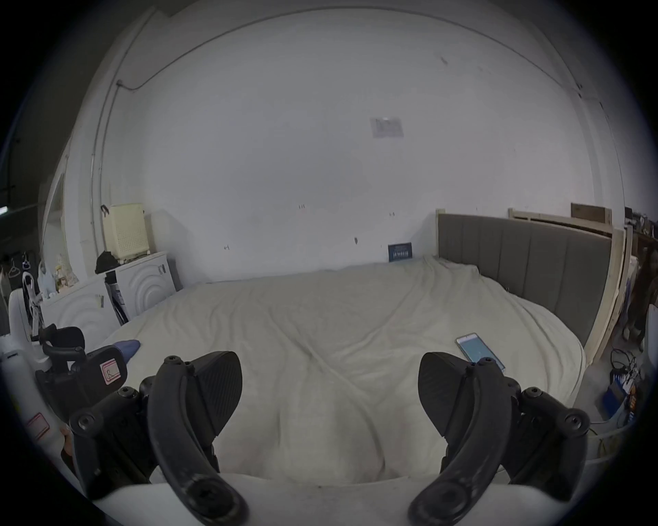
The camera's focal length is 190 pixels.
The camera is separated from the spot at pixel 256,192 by 127.1 centimetres.
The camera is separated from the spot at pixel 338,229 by 131.2 centimetres.
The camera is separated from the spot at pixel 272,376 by 43.9 centimetres.
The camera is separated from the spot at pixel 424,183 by 119.6 centimetres.
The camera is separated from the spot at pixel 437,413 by 6.6 centimetres.
